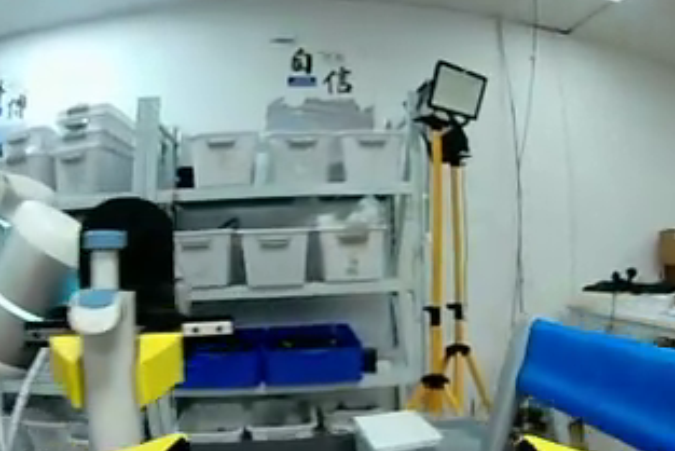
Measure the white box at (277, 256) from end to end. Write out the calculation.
Real size ≈ 25.1 cm
Endpoints: (244, 256), (307, 256)
Size in the image = 307 - 244 = 63 px
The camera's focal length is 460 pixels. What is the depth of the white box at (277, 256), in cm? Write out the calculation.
Depth = focal length · real size / size in the image = 460 · 25.1 / 63 = 183.3 cm
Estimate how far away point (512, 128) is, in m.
2.607
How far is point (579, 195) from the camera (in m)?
2.732
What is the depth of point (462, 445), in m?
0.647
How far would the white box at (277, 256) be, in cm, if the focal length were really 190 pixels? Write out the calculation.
Depth = focal length · real size / size in the image = 190 · 25.1 / 63 = 75.7 cm
